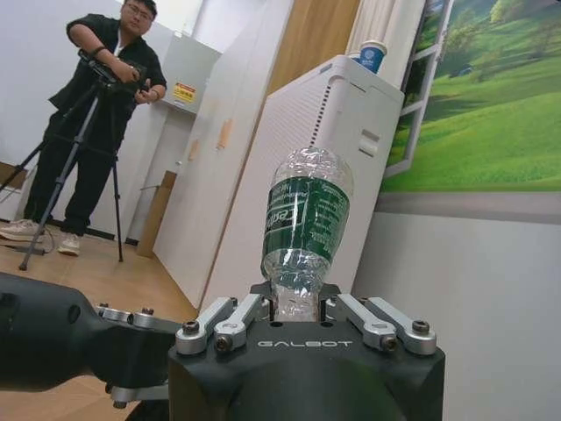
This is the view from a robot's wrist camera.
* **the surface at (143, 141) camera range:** 3.22m
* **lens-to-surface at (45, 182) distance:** 2.01m
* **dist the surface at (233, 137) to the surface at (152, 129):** 1.85m
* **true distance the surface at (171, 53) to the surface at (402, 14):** 2.45m
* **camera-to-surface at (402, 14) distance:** 1.44m
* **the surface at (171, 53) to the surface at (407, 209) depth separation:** 1.97m
